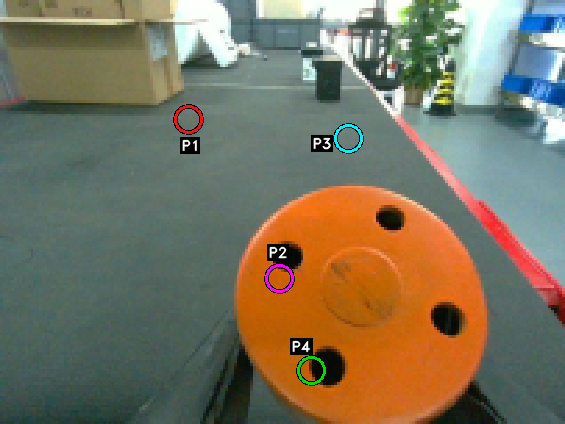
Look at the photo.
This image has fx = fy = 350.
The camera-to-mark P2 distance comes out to 0.067 meters.
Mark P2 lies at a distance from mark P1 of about 1.057 meters.
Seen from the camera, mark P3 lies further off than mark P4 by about 0.855 meters.
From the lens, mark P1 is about 1.035 meters away.
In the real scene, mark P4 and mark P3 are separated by 0.900 meters, point to point.
